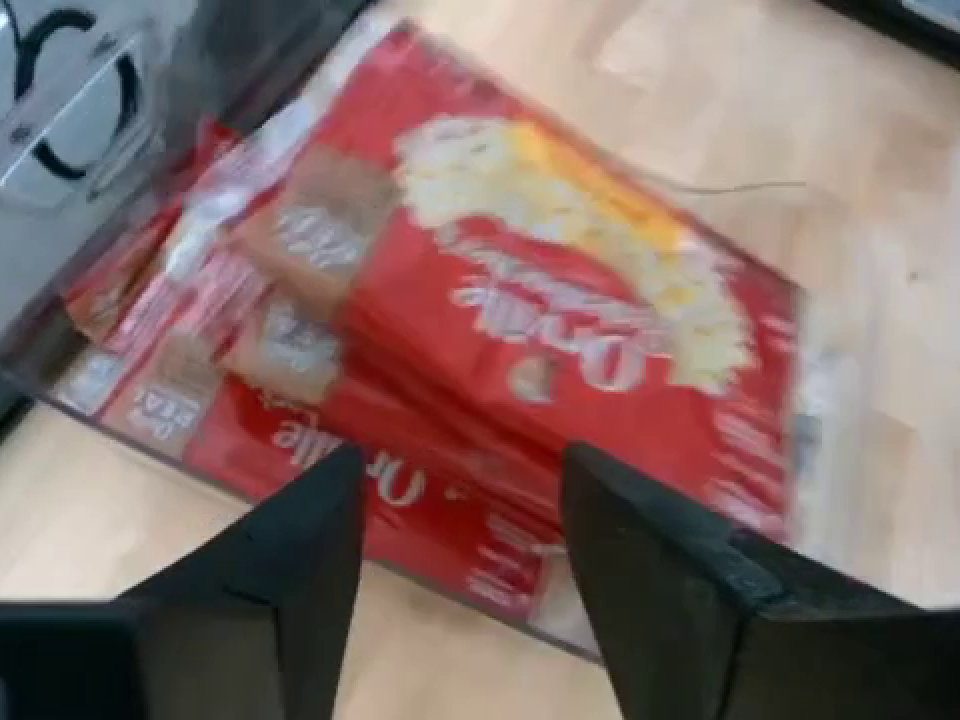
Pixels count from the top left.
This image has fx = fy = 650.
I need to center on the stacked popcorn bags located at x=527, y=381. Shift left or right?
Right!
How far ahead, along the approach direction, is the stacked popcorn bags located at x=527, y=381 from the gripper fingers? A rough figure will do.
The stacked popcorn bags located at x=527, y=381 is 5 cm ahead.
